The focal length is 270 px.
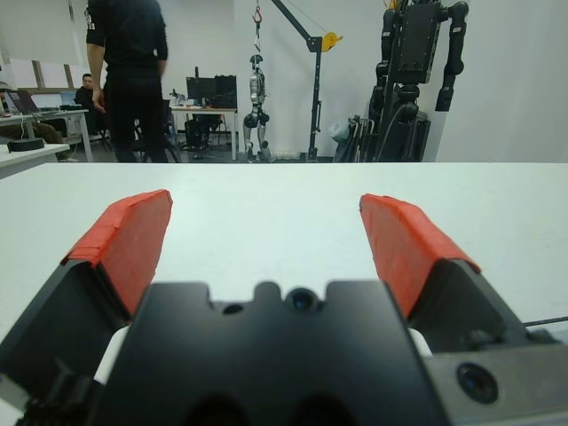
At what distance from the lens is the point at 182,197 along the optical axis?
47.3 cm

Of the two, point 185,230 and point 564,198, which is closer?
point 185,230

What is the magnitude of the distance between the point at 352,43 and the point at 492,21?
1090 millimetres

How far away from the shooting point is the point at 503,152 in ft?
7.22

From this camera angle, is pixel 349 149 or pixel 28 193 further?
pixel 349 149

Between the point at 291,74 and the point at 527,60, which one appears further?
the point at 291,74

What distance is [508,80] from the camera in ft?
6.59

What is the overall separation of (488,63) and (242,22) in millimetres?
2019

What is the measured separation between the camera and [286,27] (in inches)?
97.83

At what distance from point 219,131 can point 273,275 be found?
11.169 ft

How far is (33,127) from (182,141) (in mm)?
1608

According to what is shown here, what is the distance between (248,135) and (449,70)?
1.79 m

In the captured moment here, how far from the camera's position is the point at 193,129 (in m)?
3.39

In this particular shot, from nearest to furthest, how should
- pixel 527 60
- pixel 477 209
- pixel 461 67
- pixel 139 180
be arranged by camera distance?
pixel 477 209 < pixel 139 180 < pixel 461 67 < pixel 527 60

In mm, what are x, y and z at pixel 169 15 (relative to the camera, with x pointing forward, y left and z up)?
(3028, 1112, 2378)

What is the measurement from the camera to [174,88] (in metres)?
3.30

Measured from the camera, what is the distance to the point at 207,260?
0.29 m

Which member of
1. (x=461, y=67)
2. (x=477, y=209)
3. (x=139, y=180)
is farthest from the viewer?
(x=461, y=67)

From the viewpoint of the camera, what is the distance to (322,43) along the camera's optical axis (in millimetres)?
2145

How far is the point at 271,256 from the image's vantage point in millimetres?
303

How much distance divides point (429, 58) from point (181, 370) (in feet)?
6.32

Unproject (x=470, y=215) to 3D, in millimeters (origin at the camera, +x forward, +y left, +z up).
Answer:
(418, -320, 13)

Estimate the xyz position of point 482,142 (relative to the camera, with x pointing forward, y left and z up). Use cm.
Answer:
(222.3, -180.9, 67.9)
